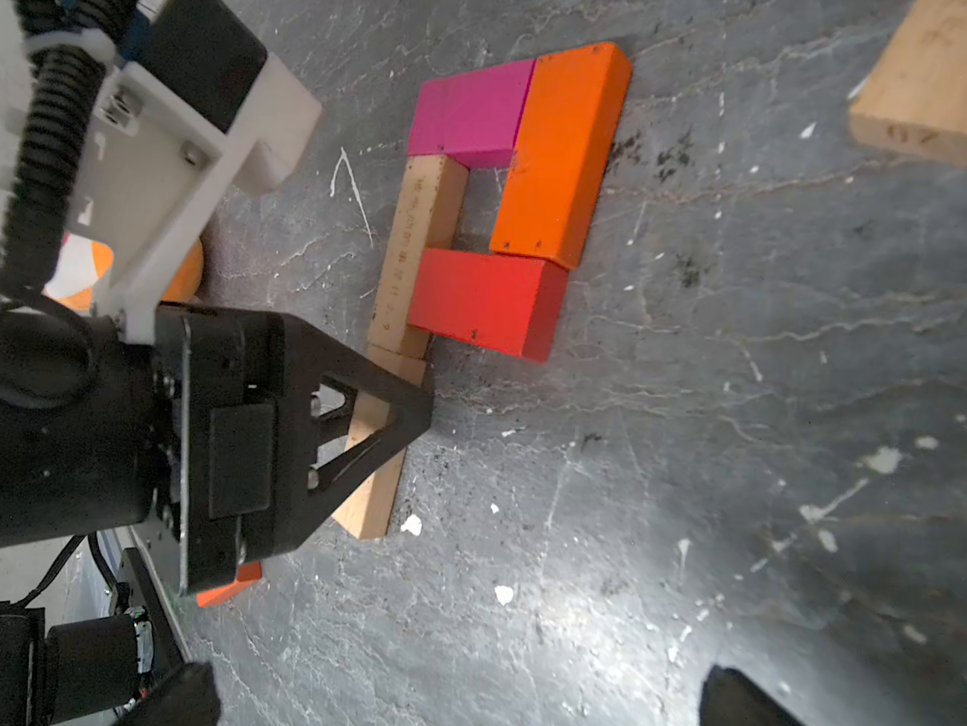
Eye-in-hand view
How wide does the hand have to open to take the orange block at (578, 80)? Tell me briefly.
About 3.2 cm.

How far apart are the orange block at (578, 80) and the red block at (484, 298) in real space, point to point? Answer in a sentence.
It comes to 7.0 cm.

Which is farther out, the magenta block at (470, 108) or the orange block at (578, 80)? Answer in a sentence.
It's the magenta block.

